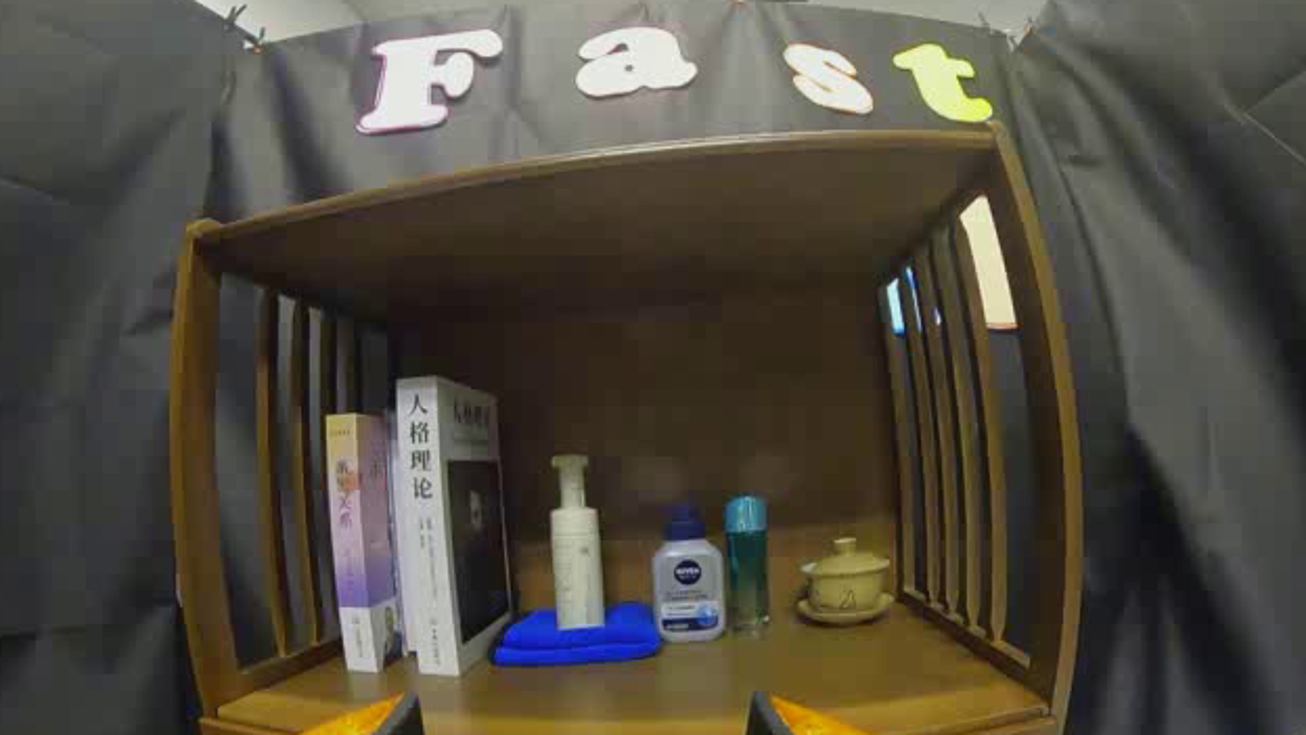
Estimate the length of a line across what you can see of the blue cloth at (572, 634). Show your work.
Real span ≈ 12.8 cm
Opposite edges: (499, 641), (658, 628)
Span in pixels = √((658 - 499)² + (641 - 628)²) = 160 px
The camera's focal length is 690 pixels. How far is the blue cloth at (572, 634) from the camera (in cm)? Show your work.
Depth = focal length × real span / span in pixels = 690 × 12.8 / 160 = 55.2 cm
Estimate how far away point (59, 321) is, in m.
0.775
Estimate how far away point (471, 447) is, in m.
0.584
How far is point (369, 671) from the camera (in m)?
0.496
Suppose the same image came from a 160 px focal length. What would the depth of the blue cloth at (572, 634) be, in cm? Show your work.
Depth = focal length × real span / span in pixels = 160 × 12.8 / 160 = 12.8 cm
